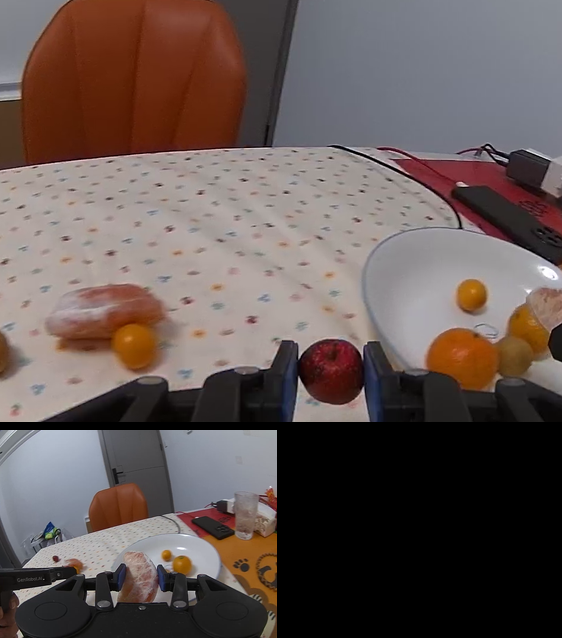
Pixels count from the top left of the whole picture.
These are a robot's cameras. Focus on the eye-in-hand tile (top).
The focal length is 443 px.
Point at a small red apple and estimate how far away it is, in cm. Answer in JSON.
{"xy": [331, 369], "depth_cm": 13.5}
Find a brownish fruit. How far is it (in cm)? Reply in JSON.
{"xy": [514, 356], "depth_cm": 26.2}
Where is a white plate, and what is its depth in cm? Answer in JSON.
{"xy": [415, 260], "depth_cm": 33.8}
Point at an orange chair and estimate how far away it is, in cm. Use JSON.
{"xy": [134, 79], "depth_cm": 83.5}
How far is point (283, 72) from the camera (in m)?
1.901
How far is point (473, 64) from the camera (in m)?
1.016
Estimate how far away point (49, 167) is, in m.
0.399
